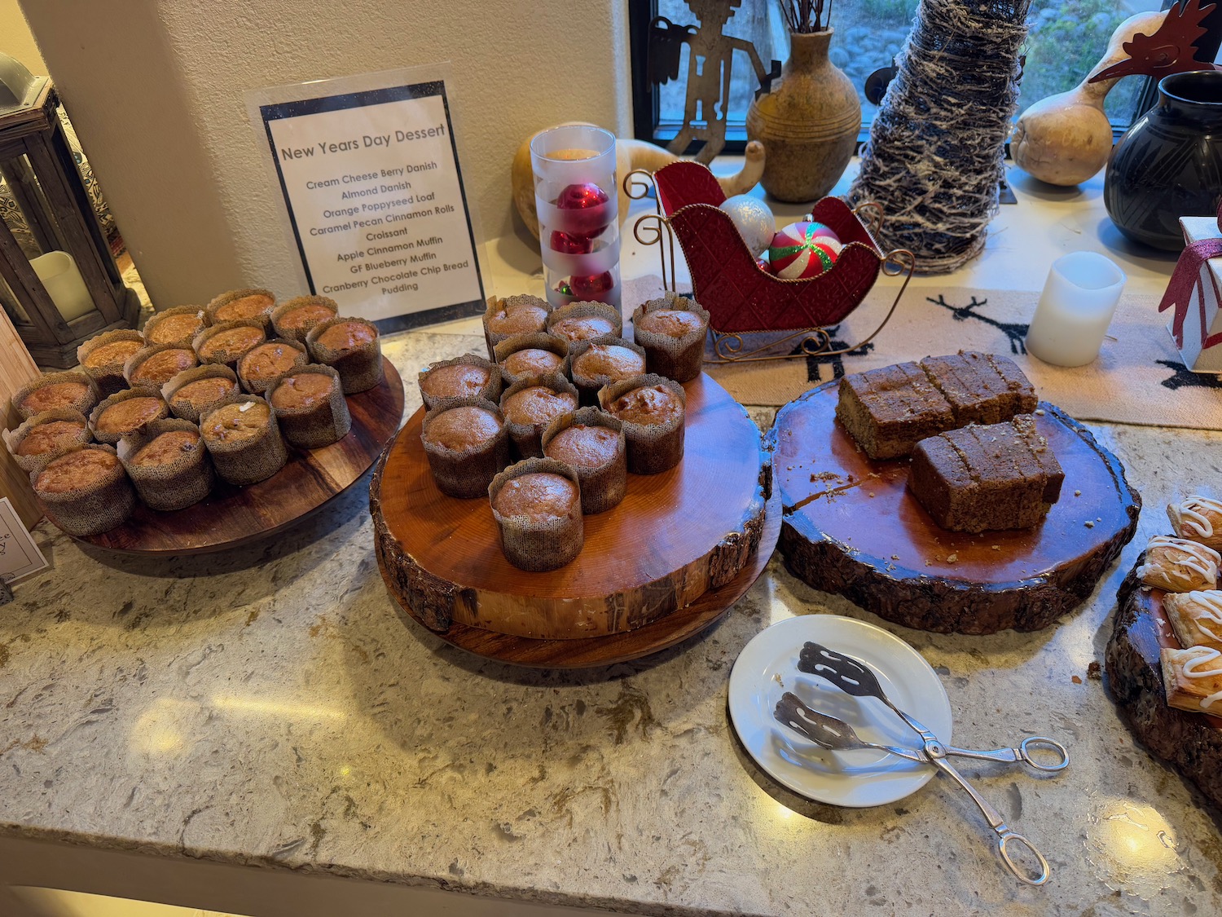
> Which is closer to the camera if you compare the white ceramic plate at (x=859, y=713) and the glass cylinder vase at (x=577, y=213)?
That's the white ceramic plate.
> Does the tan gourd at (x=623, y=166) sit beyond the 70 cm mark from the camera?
yes
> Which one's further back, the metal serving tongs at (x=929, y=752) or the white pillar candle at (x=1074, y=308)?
The white pillar candle sits farther back.
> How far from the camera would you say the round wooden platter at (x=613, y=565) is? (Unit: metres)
I'd say 0.905 m.
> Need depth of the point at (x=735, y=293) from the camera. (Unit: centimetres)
Depth: 121.9 cm.
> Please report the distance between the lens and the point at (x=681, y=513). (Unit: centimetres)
Looks like 94.4 cm.
